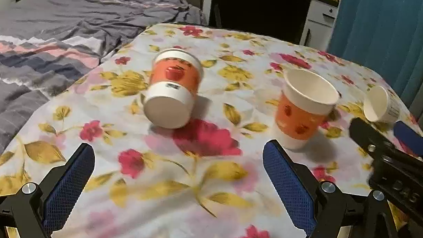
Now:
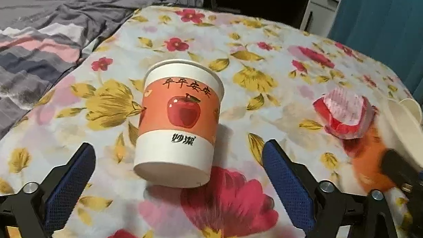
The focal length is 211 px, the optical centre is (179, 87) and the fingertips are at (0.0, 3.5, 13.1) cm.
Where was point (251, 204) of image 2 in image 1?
[220, 141]
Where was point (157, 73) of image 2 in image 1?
[161, 57]
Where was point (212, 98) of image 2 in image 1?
[194, 70]
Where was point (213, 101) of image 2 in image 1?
[194, 71]
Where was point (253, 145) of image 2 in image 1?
[227, 110]
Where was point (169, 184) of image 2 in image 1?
[165, 126]
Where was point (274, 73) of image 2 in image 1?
[251, 70]
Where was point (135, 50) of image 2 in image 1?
[146, 53]
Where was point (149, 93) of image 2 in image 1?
[156, 67]
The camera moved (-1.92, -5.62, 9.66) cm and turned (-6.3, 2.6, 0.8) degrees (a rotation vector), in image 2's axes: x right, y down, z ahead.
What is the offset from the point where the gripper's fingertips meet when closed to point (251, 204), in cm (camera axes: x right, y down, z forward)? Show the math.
In image 1: (220, 141)
Lens distortion: too large to triangulate
Depth ≈ 14.0 cm
Right of the camera ≈ 5.6 cm
Down from the camera ≈ 9.2 cm
From the fingertips = (right, down, depth) - fingertips = (5.6, 9.2, 14.0) - (0.0, 3.5, 13.1) = (5.6, 5.7, 0.9) cm
Would closing now pinch that exact spot? no
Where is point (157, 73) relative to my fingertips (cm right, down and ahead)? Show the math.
In image 1: (161, 57)
Lens distortion: small
Corrected for the turn = (161, 57) rotated by (6.3, -2.6, -0.8) degrees = (150, 33)
Shift in y = 33 - 73 = -40 px
Pixels from centre = 33 - 87 = -54 px
Depth = (focal length · move down - pixels from centre · move ahead) / shift = (211 · (-5.62) - (-54) · 9.66) / (-40) = (-1185.82 - (-521.64)) / (-40) = -664.18 / (-40) = 16.6 cm
Right of the camera = (x - centre x) · depth / focal length = (157 - 179) · 16.6 / 211 = -1.7 cm
Down from the camera = (y - centre y) · depth / focal length = (73 - 87) · 16.6 / 211 = -1.1 cm
From the fingertips = (right, down, depth) - fingertips = (-1.7, -1.1, 16.6) - (0.0, 3.5, 13.1) = (-1.7, -4.6, 3.5) cm
Would closing now pinch that exact spot? no
